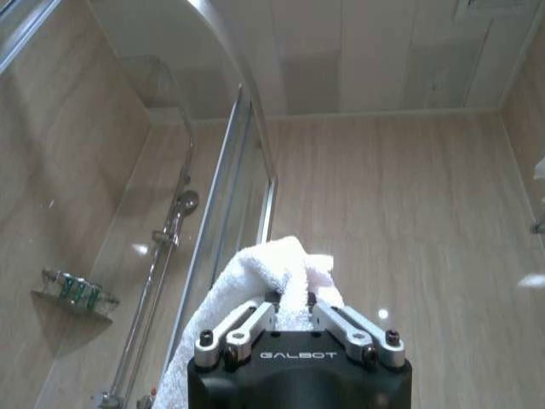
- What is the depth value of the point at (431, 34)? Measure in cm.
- 119.0 centimetres.
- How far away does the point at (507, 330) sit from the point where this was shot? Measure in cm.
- 96.0 centimetres.
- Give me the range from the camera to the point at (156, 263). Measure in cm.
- 127.5 centimetres.
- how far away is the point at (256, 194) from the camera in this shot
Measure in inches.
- 48.2 inches.
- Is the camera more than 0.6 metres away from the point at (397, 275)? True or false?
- True.
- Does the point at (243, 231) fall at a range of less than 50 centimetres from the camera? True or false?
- False.
